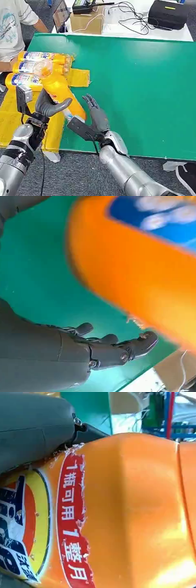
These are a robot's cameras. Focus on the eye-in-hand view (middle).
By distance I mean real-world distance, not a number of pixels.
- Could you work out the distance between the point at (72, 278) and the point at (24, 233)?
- 9.0cm.
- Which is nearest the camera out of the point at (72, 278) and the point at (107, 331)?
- The point at (72, 278).
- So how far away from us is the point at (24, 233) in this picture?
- 20.7cm.
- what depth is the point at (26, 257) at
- 22.5cm.
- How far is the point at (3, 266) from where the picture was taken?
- 22.2cm.
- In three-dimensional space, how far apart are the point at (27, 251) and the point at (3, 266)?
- 3.3cm.
